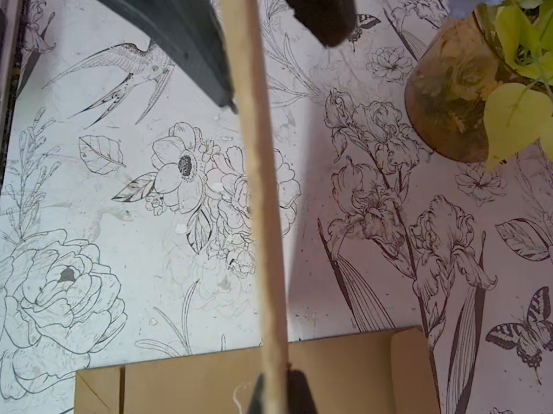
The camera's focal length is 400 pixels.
**I'd like the distance from the camera to the spot at column 235, row 172. [m] Tell me briefly.**
Approximately 0.449 meters.

**From where this photo was taken, how far away is the spot at column 408, row 307? [m] Tell me briefly.**
Roughly 0.435 meters.

**Checking: how far is the spot at column 290, row 398 from my camera right now? [m] Answer in a sentence.**
I'd estimate 0.087 meters.

**Order the spot at column 544, row 29 and the spot at column 443, row 156 by distance to the camera: which is closest? Answer in a sentence.**
The spot at column 544, row 29 sits closer.

**Say the depth of the spot at column 109, row 87. [m] Answer in a sentence.**
Its depth is about 0.457 meters.

